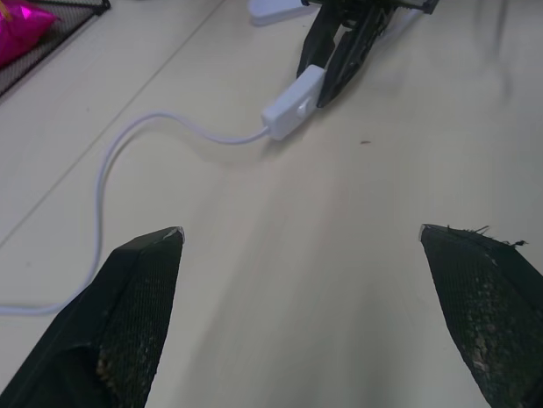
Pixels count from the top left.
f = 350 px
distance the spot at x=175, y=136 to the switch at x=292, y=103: 11.7 centimeters.
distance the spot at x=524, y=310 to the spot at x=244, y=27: 41.2 centimeters.
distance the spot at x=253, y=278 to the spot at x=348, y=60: 17.1 centimeters.
